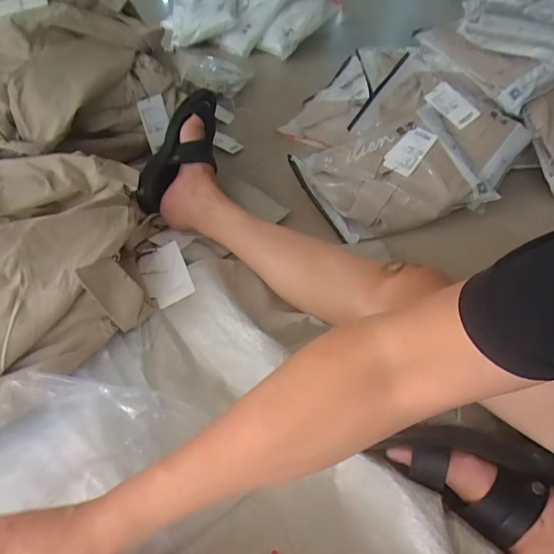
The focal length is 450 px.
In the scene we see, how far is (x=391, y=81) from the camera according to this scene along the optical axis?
3.630 ft

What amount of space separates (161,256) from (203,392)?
0.853 ft

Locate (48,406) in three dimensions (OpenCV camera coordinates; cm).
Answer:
(-27.4, 15.5, 55.2)

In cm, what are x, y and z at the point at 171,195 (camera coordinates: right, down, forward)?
(-19.2, -15.0, 82.5)

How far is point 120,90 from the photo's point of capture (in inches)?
36.68

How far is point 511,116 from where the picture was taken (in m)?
1.08

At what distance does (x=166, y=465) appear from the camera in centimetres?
37.9

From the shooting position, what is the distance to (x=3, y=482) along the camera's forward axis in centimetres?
50.5

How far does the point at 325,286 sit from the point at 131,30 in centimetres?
72.5

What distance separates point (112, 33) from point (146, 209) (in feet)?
1.34

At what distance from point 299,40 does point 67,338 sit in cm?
157.9

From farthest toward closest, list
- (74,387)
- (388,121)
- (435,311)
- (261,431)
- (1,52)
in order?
(388,121) > (1,52) > (74,387) > (261,431) > (435,311)

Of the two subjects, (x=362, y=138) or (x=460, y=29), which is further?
(x=460, y=29)

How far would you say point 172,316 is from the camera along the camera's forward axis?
70.9cm

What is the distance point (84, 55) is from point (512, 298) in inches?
35.79

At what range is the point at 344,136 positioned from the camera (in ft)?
3.35

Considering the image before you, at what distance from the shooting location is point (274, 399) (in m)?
0.36

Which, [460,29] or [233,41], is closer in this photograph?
[460,29]

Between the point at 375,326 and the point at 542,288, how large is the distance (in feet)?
0.38

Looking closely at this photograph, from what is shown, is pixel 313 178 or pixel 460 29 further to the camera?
pixel 460 29

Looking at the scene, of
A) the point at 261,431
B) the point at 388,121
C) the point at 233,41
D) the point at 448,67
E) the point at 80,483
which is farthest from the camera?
the point at 233,41

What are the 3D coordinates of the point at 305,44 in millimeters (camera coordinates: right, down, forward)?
(119, -967, 1843)

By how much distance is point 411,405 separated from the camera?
1.115ft
